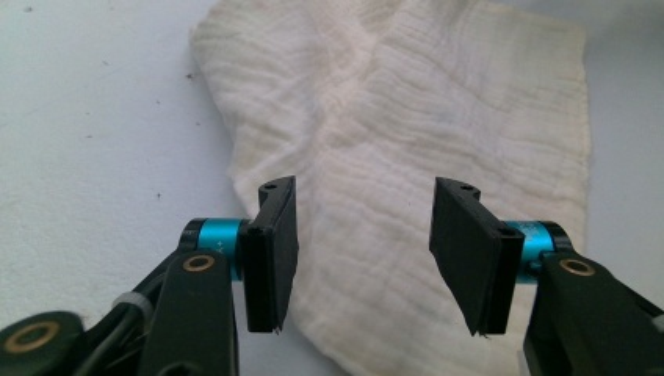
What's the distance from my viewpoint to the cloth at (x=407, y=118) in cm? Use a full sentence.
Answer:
In camera coordinates, the cloth at (x=407, y=118) has a depth of 19.3cm.
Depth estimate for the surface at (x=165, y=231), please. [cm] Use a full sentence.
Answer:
The surface at (x=165, y=231) is at a depth of 14.5cm.
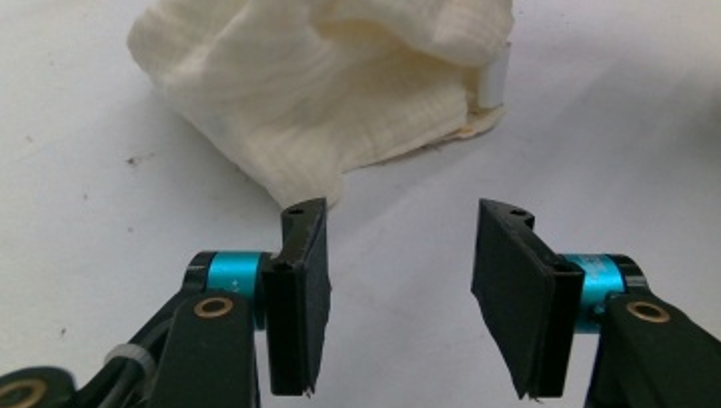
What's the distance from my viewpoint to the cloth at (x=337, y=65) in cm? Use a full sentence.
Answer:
In camera coordinates, the cloth at (x=337, y=65) has a depth of 19.6cm.
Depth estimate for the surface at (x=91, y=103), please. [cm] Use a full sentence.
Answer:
The surface at (x=91, y=103) is at a depth of 24.2cm.
